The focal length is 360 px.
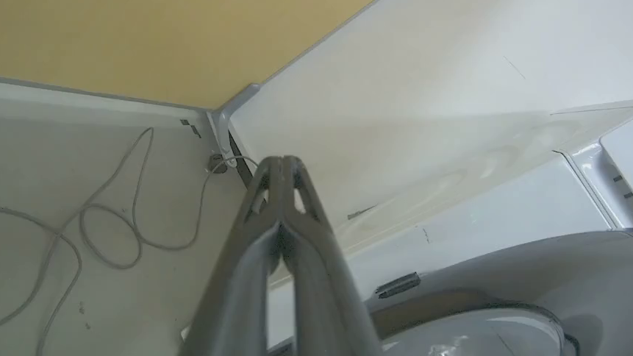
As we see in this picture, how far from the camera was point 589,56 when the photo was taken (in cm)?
80.8

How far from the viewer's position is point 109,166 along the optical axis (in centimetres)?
80.9

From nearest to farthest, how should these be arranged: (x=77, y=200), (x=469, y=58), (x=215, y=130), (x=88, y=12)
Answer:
(x=88, y=12) → (x=77, y=200) → (x=469, y=58) → (x=215, y=130)

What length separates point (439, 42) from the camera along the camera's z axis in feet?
3.241

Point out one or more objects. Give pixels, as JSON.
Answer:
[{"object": "grey cable", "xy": [2, 236]}]

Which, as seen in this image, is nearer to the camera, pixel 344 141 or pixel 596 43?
pixel 596 43

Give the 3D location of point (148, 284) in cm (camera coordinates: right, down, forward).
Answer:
(-35.5, 22.5, 74.9)

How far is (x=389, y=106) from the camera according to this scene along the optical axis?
1056 mm

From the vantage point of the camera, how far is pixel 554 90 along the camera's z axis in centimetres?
84.0

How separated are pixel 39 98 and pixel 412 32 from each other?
0.959m

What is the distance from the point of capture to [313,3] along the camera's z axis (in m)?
0.802

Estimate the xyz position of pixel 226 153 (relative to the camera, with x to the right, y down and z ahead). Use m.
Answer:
(-0.311, -0.083, 1.214)

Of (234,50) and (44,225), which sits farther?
(234,50)

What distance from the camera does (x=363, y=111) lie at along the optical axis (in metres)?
1.087

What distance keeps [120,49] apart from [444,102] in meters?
0.812

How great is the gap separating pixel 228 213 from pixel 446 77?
73.9cm

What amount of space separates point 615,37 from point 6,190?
49.81 inches

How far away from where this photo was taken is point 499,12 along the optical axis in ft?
3.039
